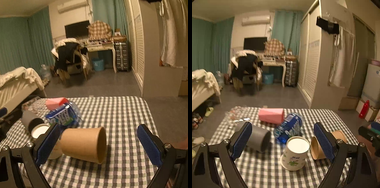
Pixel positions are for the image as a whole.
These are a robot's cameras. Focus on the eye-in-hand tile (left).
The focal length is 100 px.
Which of the checked tablecloth @ 123,113 and the spot at pixel 162,90 is the camera farther from?
[A] the spot at pixel 162,90
[B] the checked tablecloth @ 123,113
[A]
Camera-wise, the spot at pixel 85,165 or the spot at pixel 117,67, which is closer?
[A] the spot at pixel 85,165
[B] the spot at pixel 117,67
[A]
If you stretched a string from the spot at pixel 87,58 straight to the checked tablecloth @ 123,113, how long would it be?
[A] 3690 mm
[B] 1915 mm
[B]
How far would I have to move to get from the spot at pixel 146,84 to the spot at pixel 18,70 in a straight line?
[A] 1820 mm
[B] 879 mm
[A]
What is the depth value of the spot at pixel 18,70?
[A] 386 mm
[B] 1158 mm
[C] 223 mm
[D] 668 mm
[B]
